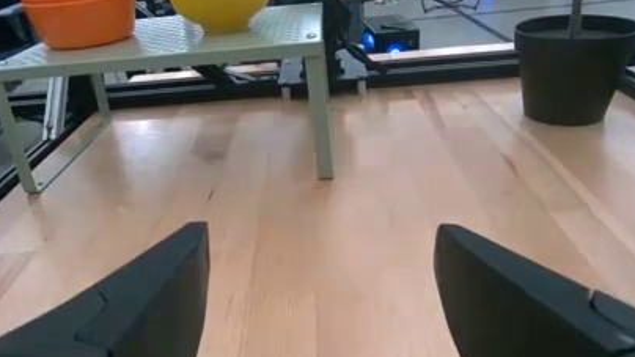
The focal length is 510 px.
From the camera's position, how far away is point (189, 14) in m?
0.54

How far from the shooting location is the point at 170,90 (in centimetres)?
84.2

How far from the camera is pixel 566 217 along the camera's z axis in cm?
46.3

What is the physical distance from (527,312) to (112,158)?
2.142ft

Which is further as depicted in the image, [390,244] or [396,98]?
[396,98]

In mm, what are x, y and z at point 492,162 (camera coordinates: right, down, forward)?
(188, -17, 567)

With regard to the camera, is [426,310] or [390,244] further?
[390,244]

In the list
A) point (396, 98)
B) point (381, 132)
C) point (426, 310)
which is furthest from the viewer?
point (396, 98)

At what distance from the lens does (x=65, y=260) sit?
444 mm

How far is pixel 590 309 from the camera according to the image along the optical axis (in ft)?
0.24

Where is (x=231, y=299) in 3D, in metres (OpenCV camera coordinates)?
(-0.066, 0.093, 0.385)

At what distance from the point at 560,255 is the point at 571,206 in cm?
8.4

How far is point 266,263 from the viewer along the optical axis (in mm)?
424

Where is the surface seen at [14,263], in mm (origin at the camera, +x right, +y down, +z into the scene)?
(-280, 79, 444)

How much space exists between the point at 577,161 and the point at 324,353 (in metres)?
0.37

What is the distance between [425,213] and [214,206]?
20.9cm

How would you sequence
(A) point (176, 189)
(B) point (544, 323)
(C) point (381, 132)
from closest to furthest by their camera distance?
(B) point (544, 323), (A) point (176, 189), (C) point (381, 132)

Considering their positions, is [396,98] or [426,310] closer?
[426,310]

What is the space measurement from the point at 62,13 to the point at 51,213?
0.21 m

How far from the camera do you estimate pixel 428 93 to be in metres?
0.79

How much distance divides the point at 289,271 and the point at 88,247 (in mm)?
199

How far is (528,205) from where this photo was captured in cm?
48.7

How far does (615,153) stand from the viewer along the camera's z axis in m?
0.57
